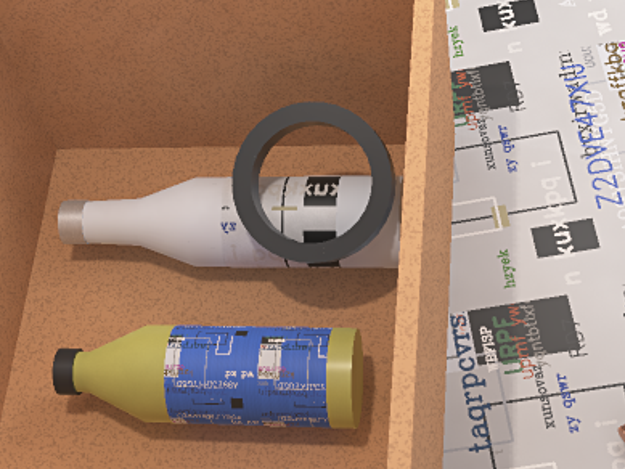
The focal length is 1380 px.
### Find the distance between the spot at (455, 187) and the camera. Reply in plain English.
Depth: 0.951 m.

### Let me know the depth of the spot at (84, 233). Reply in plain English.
About 0.924 m from the camera.

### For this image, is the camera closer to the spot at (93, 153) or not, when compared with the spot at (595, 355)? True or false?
false

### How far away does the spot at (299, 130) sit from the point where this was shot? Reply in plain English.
I'd estimate 0.967 m.

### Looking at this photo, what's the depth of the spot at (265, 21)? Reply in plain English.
Its depth is about 0.868 m.

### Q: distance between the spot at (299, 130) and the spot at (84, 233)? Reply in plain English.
Around 0.167 m, point to point.

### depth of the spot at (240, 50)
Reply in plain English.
Approximately 0.895 m.

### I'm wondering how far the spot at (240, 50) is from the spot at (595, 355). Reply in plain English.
Roughly 0.297 m.

